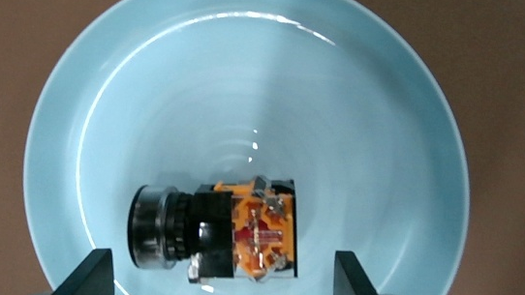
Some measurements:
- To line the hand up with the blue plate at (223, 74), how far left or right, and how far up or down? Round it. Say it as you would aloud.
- zero centimetres left and nine centimetres up
